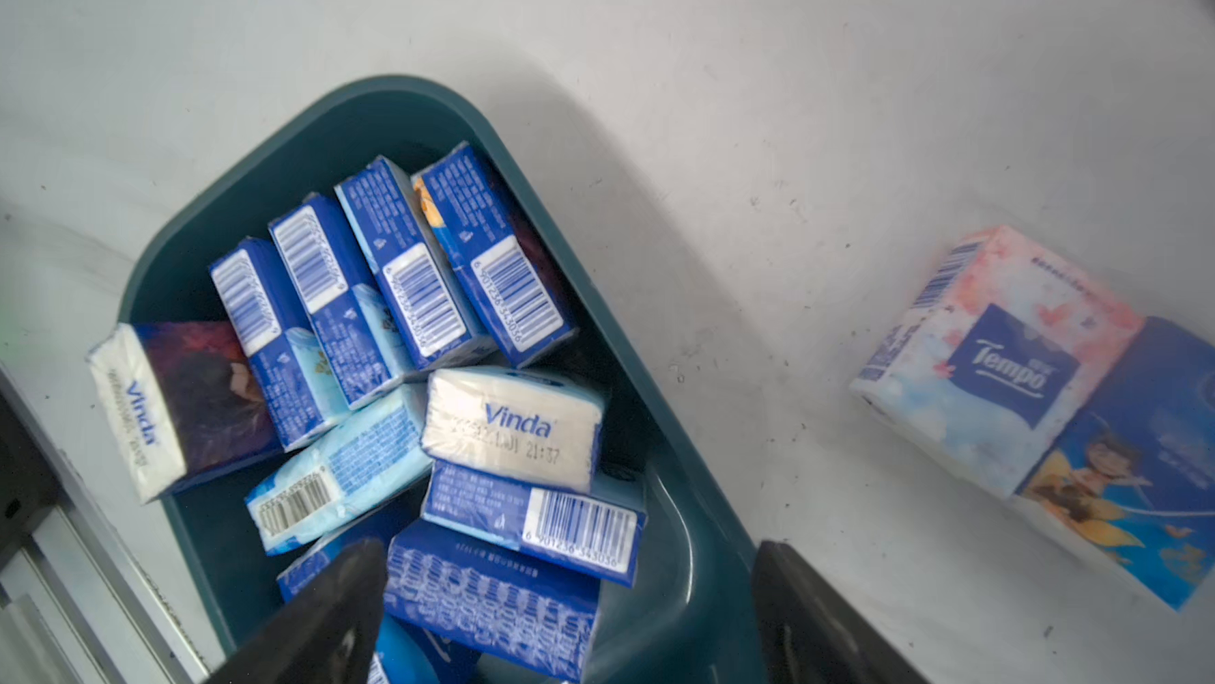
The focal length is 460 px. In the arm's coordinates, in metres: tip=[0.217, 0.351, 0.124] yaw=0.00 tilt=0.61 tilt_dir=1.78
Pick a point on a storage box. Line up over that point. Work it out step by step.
Storage box: at (370, 102)
Going straight down, the gripper lands at: (596, 499)
Error right in the image ≈ -0.082 m
Error up in the image ≈ 0.128 m
Image right, in the arm's axes = (cos(yaw), sin(yaw)) = (cos(0.00), sin(0.00)) = (1.000, 0.000)
Image up, in the arm's axes = (-sin(yaw), cos(yaw)) = (0.000, 1.000)
Move = error right × image right + error up × image up = -0.082 × (1.000, 0.000) + 0.128 × (0.000, 1.000) = (-0.082, 0.128) m
New position = tip + move = (0.217, 0.351) + (-0.082, 0.128) = (0.135, 0.479) m
Distance to move = √((-0.082)² + 0.128²) = 0.152 m
Lined up to begin with (within 0.02 m)? 0.152 ≥ 0.02, so no
